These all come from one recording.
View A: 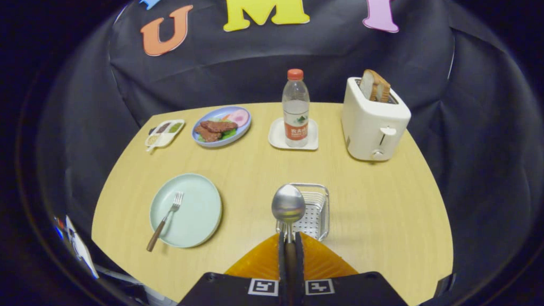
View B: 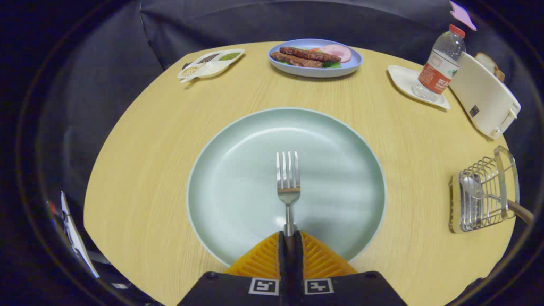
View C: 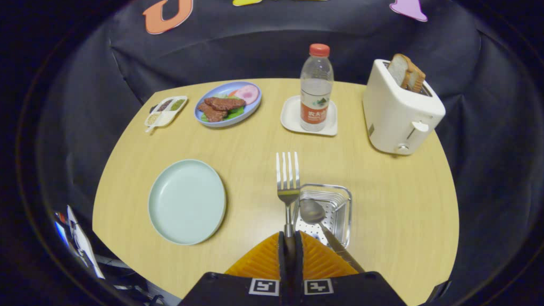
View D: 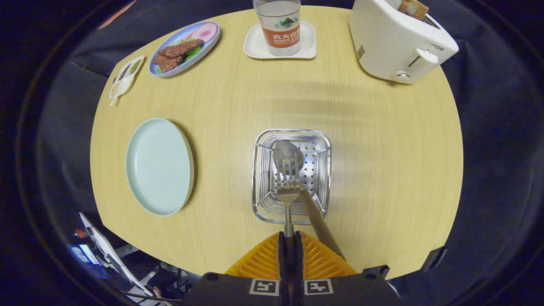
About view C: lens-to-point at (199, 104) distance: 19.0 in.
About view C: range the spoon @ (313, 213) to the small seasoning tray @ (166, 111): 23.5 in.
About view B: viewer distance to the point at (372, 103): 9.4 in.
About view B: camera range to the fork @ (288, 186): 6.7 in.
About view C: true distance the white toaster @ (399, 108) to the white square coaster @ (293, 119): 10.1 in.
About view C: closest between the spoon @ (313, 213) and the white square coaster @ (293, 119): The spoon.
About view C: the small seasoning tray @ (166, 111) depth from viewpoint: 20.3 in.
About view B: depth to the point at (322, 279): 2.2 in.
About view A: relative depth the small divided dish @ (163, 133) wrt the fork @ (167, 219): 10.3 in.
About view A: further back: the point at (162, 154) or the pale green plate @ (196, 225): The point at (162, 154).
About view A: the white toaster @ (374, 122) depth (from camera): 11.1 in.
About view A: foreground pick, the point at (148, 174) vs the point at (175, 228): The point at (175, 228).
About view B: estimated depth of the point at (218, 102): 11.1 in.
